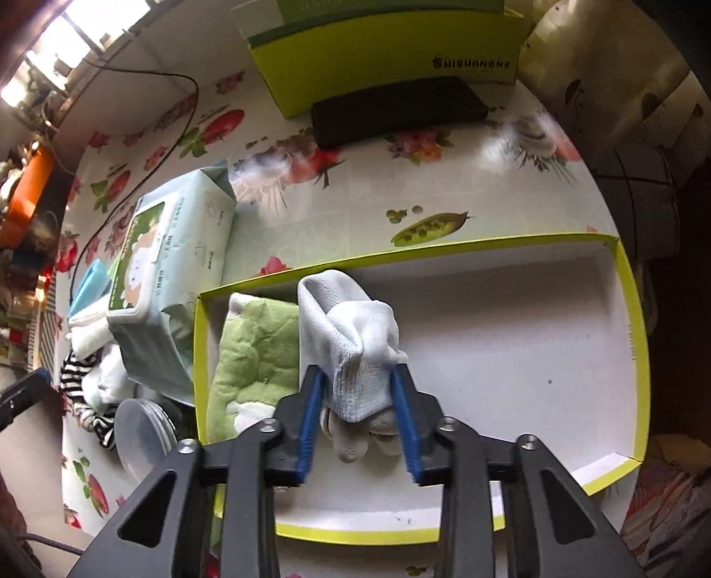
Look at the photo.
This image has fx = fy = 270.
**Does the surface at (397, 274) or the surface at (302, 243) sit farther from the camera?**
the surface at (302, 243)

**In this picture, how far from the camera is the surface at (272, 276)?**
15.3 cm

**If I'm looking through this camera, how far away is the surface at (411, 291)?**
16.3 cm

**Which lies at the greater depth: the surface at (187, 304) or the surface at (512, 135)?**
the surface at (512, 135)

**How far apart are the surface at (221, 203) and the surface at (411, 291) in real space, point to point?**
15.9 cm

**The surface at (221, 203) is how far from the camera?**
18.8 cm

